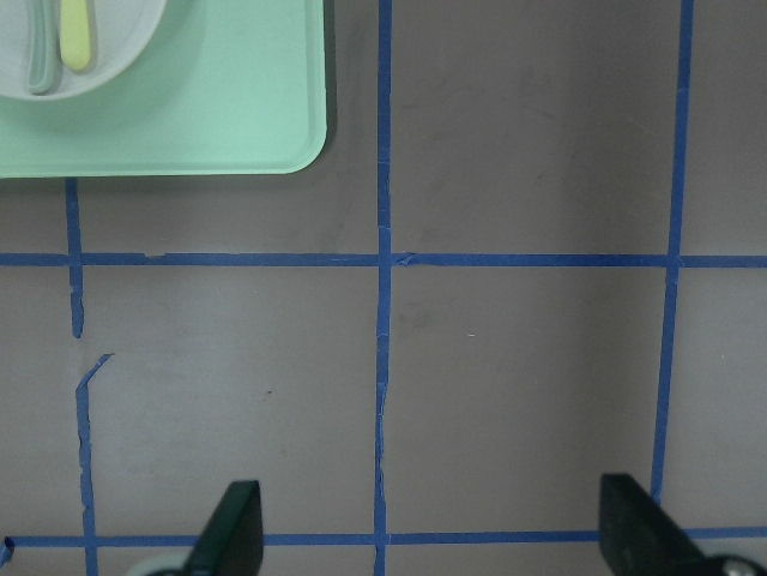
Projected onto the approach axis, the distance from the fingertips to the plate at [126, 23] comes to 10.9in.
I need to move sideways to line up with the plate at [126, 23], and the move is 8.2in left.
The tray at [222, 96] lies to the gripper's left.
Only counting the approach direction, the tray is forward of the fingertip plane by 11.1in.
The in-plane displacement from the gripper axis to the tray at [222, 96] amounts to 5.5in left and 7.0in up.
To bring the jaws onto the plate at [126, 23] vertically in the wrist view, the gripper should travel 9.0in up.
